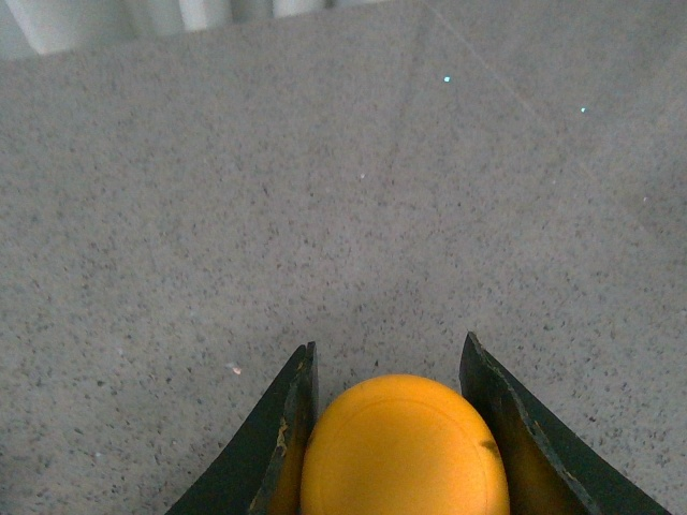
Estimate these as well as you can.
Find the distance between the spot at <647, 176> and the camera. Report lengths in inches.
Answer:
12.3 inches
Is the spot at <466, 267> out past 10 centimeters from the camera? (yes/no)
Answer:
Yes
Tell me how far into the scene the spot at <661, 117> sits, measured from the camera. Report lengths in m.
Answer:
0.355 meters
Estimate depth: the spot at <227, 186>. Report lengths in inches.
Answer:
10.8 inches
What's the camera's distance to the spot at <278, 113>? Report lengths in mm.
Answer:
318 millimeters
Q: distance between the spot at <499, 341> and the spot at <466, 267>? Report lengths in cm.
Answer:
4.8 centimeters
